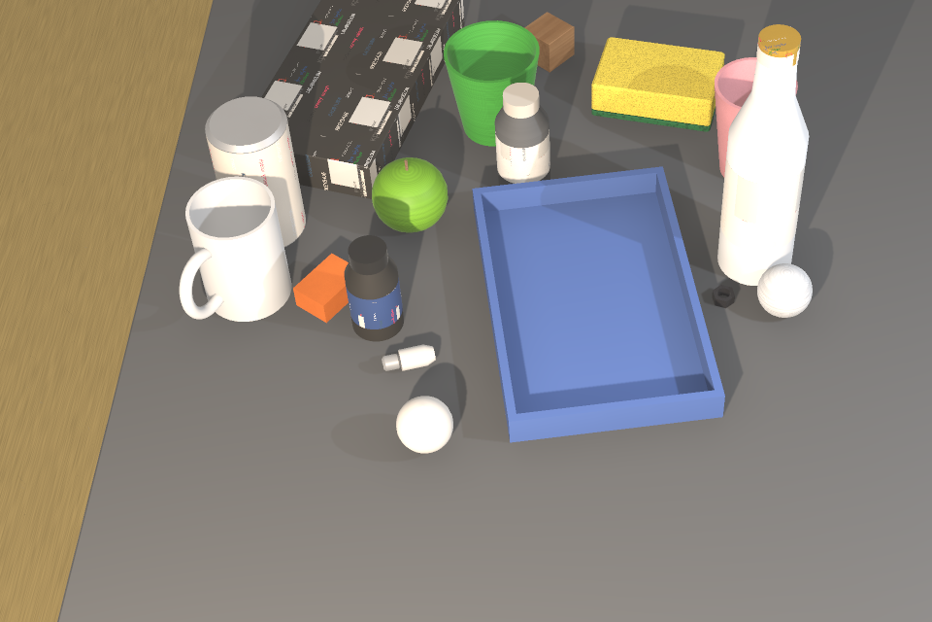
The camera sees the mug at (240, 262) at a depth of 1.26 m.
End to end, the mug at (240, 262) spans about 0.12 m.
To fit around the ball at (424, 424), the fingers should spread 0.04 m.
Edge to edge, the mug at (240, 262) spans 0.07 m.
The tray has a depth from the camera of 1.29 m.
